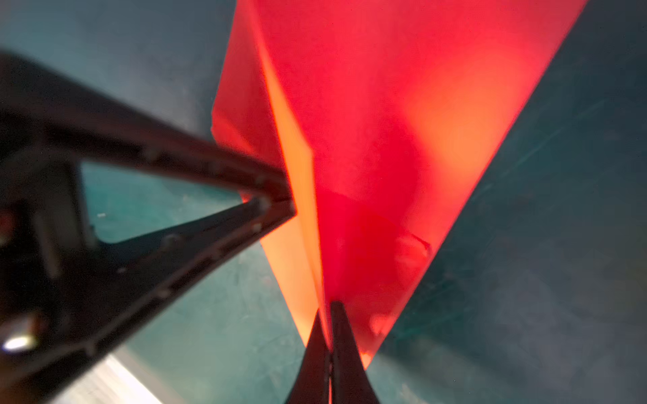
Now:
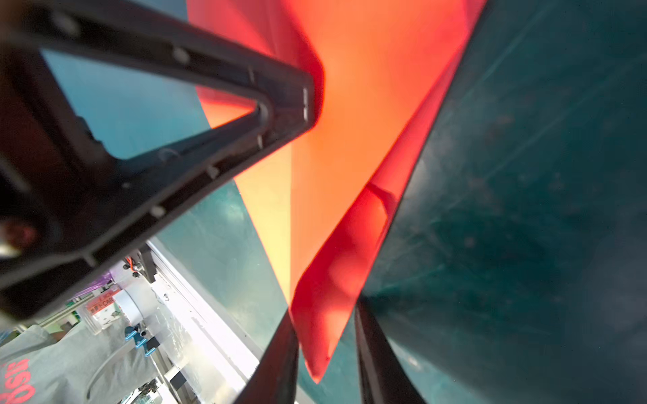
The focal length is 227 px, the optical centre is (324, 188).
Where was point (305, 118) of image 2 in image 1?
moved
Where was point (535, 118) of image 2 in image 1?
[550, 196]
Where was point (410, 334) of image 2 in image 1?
[427, 377]
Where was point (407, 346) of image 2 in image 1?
[422, 390]
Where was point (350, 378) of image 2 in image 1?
out of view
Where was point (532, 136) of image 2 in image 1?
[547, 208]
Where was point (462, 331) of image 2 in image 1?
[478, 367]
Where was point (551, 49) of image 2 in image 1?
[562, 154]
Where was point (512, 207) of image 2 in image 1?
[529, 258]
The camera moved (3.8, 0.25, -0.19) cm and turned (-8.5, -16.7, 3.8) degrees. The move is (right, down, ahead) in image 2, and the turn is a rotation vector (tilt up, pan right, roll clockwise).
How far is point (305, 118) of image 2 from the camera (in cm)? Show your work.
Same point in image 1: it moved, so can't triangulate
Depth by eye: about 6.6 cm
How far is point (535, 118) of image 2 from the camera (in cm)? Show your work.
Same point in image 1: (550, 196)
Lens distortion: small
Without the rotation = (550, 196) rotated by (8.5, 16.7, -3.8) degrees = (748, 132)
Shift in x = 748 - 535 = 213 px
Pixels from centre = 748 - 324 = 424 px
Depth = (focal length * move right - pixels from centre * move ahead) / shift = (227 * 3.8 - 424 * (-0.19)) / 213 = (862.6 - (-80.56)) / 213 = 943.16 / 213 = 4.4 cm
